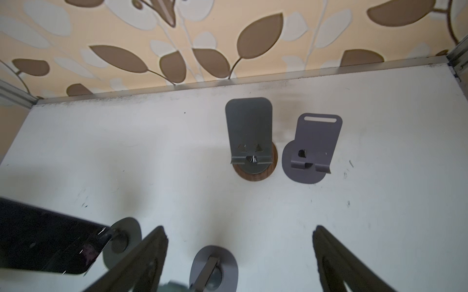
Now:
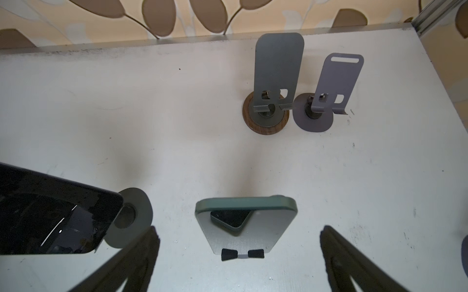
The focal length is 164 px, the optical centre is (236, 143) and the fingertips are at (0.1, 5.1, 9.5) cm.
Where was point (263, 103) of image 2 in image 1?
[241, 155]
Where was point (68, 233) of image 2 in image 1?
[66, 256]
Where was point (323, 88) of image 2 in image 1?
[301, 145]
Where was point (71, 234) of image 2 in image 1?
[68, 257]
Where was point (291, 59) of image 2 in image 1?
[261, 119]
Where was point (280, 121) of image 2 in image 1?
[265, 169]
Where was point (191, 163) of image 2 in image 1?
[179, 202]
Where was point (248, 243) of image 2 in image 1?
out of view
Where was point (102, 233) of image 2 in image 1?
[94, 258]
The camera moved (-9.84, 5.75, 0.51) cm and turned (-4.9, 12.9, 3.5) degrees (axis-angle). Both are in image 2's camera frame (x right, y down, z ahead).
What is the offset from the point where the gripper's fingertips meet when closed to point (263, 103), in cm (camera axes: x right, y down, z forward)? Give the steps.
Match in image 1: (241, 155)
Lens distortion: small
Without the rotation = (241, 155) rotated by (4.9, -12.9, -3.5) degrees = (204, 142)
Parallax in x = 204 - 263 = -59 px
Pixels from centre = 204 - 236 = -32 px
Depth = (focal length * move right - pixels from centre * move ahead) / parallax = (164 * (-9.84) - (-32) * 0.51) / (-59) = (-1613.76 - (-16.32)) / (-59) = -1597.44 / (-59) = 27.1 cm
Right of the camera: about 4.4 cm
Down from the camera: about -6.2 cm
Offset = (right, down, depth) - fingertips = (4.4, -6.2, 27.1) - (0.1, 5.1, 9.5) = (4.3, -11.3, 17.6) cm
Is that point where the fingertips would close? no
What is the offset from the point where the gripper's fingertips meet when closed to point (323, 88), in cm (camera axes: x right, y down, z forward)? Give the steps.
Match in image 1: (301, 145)
Lens distortion: small
Without the rotation = (301, 145) rotated by (4.9, -12.9, -3.5) degrees = (261, 129)
Parallax in x = 261 - 323 = -62 px
Pixels from centre = 261 - 236 = 25 px
Depth = (focal length * move right - pixels from centre * move ahead) / parallax = (164 * (-9.84) - 25 * 0.51) / (-62) = (-1613.76 - 12.75) / (-62) = -1626.51 / (-62) = 26.2 cm
Right of the camera: about 13.9 cm
Down from the camera: about -8.2 cm
Offset = (right, down, depth) - fingertips = (13.9, -8.2, 26.2) - (0.1, 5.1, 9.5) = (13.8, -13.3, 16.7) cm
Is that point where the fingertips would close? no
